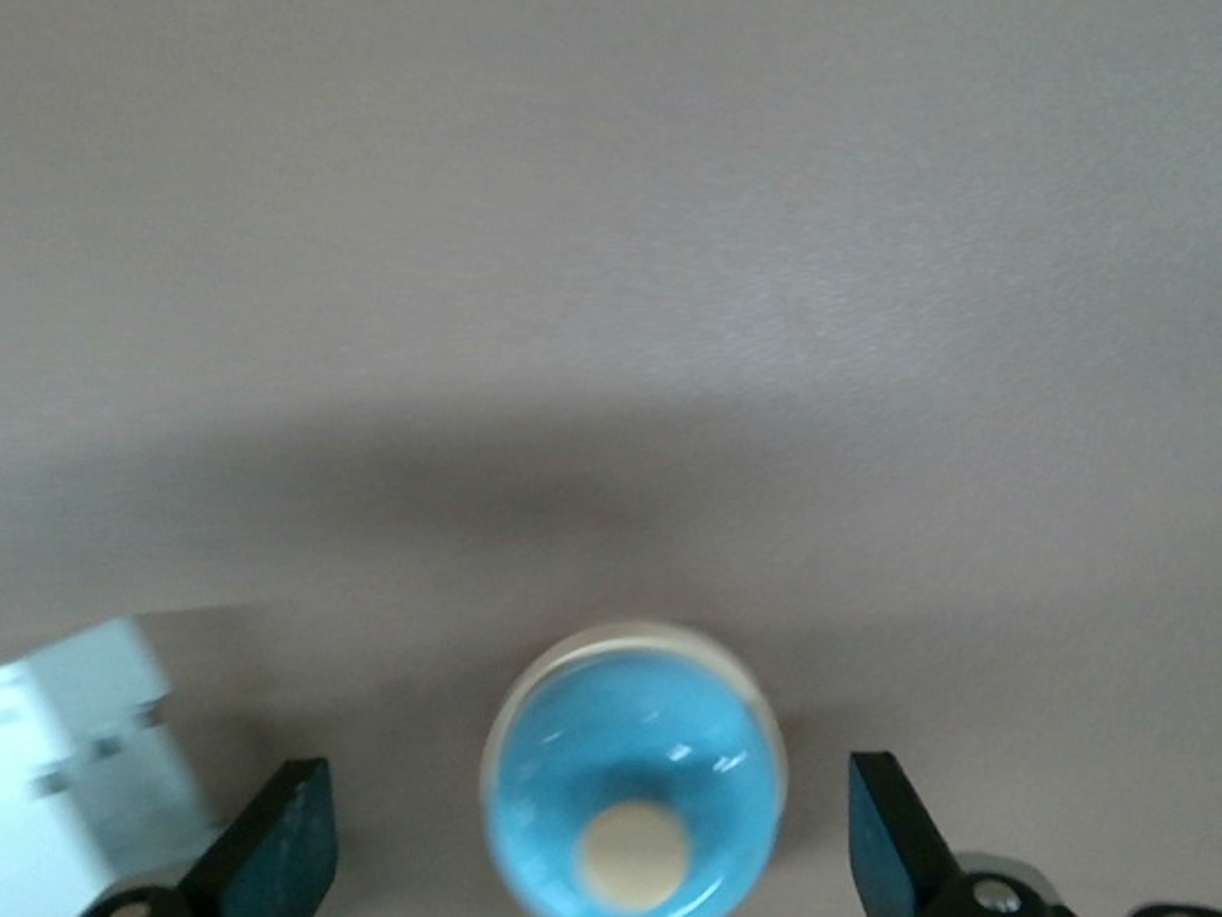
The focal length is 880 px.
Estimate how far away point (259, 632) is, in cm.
19.4
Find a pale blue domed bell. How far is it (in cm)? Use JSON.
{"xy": [634, 782], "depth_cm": 16.6}
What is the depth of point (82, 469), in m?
0.190
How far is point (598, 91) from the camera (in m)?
0.186
